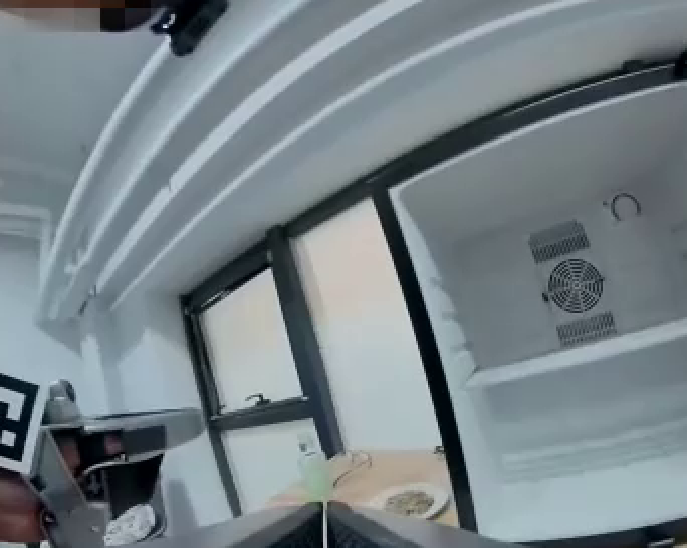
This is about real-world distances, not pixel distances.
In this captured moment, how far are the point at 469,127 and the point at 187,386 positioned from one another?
2006mm

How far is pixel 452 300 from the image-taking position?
0.396 metres

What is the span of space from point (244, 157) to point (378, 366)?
3.455ft

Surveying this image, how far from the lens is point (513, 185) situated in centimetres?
37.1

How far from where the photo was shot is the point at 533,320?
434 millimetres

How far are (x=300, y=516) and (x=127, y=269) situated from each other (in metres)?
2.021

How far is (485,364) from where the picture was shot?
0.460 meters

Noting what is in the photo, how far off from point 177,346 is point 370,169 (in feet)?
5.015

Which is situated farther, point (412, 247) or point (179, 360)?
point (179, 360)

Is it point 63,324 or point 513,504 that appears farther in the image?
point 63,324

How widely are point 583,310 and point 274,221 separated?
52.50 inches

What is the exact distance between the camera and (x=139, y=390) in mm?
1654

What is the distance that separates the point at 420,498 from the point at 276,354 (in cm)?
115.6

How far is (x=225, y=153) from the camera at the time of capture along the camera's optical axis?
122.3cm

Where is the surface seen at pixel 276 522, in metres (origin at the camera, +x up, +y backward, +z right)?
(-0.076, -0.072, -0.021)

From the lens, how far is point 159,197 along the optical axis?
4.287ft

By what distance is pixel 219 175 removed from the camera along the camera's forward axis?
1.311 metres

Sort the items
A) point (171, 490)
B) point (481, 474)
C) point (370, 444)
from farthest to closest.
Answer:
point (171, 490) → point (370, 444) → point (481, 474)

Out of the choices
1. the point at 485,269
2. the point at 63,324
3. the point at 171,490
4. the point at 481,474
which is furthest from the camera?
the point at 63,324

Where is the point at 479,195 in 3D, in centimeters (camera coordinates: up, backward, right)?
(10.4, -37.8, 17.0)

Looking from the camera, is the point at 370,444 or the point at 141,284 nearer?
the point at 370,444

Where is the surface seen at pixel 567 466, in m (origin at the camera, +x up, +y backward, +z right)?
(-0.250, -0.316, 0.326)

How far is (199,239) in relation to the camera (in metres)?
1.470
